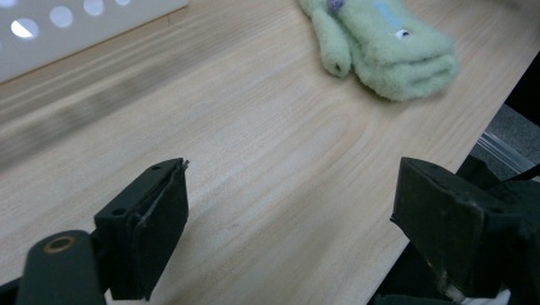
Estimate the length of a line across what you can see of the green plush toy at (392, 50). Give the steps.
Actual span ≈ 8.1 cm
Edge pixels: (321, 50), (452, 50)
Apparent span = 452 - 321 = 131 px
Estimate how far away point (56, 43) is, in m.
0.129
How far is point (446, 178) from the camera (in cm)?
7.5
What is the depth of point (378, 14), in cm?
16.7
